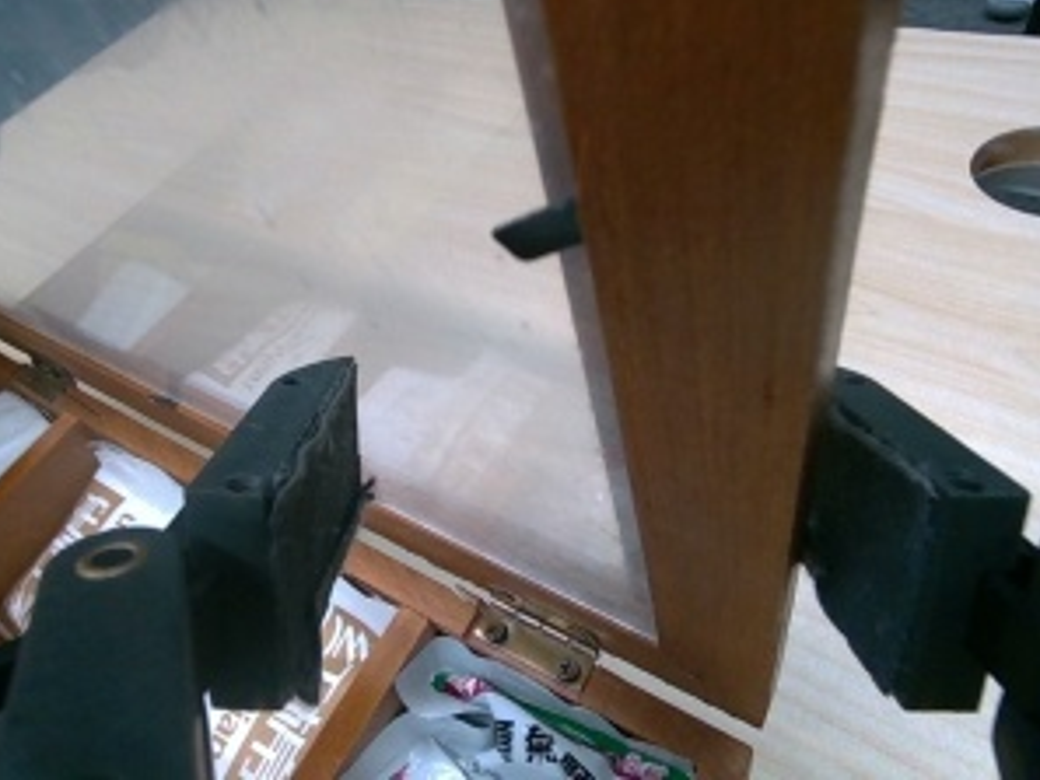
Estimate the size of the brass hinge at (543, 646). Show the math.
Actual size ≈ 2.4 cm
Edges: (478, 614), (591, 670)
Size in pixels = sqrt((591 - 478)^2 + (670 - 614)^2) = 126 px
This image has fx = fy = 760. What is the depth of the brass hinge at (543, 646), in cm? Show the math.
Distance from the camera = focal length * actual size / size in pixels = 760 * 2.4 / 126 = 14.5 cm
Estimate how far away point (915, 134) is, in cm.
29.2
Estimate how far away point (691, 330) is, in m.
0.061
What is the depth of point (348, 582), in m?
0.164
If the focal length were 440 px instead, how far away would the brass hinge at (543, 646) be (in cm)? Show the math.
Distance from the camera = focal length * actual size / size in pixels = 440 * 2.4 / 126 = 8.4 cm
